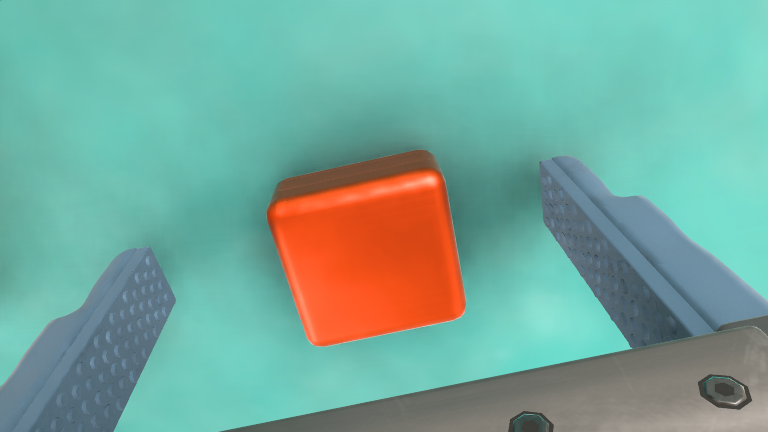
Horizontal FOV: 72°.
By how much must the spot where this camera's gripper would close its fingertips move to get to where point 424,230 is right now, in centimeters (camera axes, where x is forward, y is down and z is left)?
(-1.5, -0.1, -2.0)

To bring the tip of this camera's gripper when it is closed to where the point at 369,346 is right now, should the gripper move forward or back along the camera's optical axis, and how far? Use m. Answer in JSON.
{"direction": "forward", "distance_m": 0.029}

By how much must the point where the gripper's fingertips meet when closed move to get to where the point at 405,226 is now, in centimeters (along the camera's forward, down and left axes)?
(-1.6, -0.2, -1.5)

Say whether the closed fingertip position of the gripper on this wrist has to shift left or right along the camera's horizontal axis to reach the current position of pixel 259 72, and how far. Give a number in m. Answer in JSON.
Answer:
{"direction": "left", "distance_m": 0.024}

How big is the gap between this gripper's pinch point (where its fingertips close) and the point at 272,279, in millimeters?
34

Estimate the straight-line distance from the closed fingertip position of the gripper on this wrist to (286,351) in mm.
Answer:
55

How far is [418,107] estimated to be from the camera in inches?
5.83

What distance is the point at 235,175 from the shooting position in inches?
6.05

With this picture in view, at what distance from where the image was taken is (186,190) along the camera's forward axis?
0.155 metres

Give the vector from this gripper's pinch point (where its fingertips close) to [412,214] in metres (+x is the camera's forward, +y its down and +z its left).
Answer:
(-0.017, -0.005, -0.017)

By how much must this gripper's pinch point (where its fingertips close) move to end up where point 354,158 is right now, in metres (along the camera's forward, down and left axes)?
(0.001, -0.022, -0.001)

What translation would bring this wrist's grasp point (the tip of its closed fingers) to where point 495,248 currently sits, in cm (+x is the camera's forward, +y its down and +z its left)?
(1.6, 0.5, -4.5)

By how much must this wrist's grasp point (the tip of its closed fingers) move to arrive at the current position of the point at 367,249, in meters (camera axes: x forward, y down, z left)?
(-0.014, 0.004, -0.006)

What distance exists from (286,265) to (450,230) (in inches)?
1.75

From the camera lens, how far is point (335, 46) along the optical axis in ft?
0.460

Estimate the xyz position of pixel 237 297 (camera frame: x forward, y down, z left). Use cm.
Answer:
(17.1, 2.6, 4.7)

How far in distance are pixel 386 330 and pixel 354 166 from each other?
47 mm

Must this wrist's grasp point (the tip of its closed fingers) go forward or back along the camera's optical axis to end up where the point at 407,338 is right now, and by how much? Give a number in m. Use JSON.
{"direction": "forward", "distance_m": 0.029}

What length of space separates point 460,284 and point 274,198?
56mm

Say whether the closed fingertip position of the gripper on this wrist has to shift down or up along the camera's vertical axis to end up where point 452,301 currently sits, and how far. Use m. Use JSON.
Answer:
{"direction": "down", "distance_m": 0.019}
